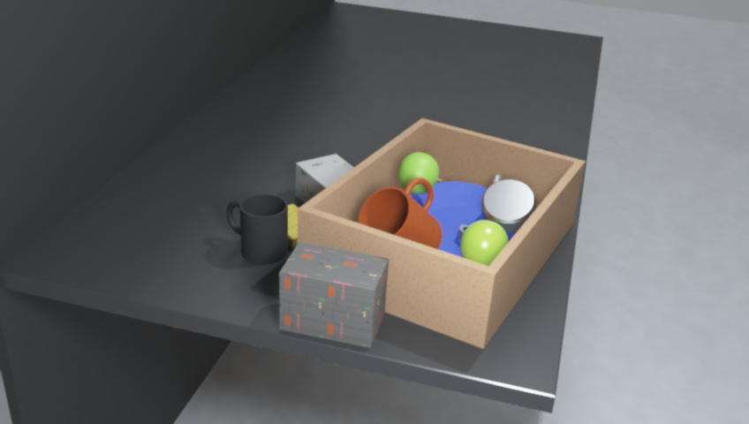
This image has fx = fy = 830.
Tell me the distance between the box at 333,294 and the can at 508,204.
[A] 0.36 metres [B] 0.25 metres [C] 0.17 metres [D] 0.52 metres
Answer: [A] 0.36 metres
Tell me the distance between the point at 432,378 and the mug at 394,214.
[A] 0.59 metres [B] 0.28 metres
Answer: [B] 0.28 metres
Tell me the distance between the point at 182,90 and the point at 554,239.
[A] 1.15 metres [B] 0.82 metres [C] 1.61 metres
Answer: [B] 0.82 metres
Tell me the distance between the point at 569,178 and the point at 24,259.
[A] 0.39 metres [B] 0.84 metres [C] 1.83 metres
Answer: [B] 0.84 metres
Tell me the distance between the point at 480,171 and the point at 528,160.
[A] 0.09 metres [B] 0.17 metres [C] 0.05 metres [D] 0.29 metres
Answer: [A] 0.09 metres
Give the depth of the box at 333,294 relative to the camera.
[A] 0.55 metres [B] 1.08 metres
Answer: [B] 1.08 metres
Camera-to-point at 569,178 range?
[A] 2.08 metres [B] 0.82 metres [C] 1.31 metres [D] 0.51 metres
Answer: [C] 1.31 metres
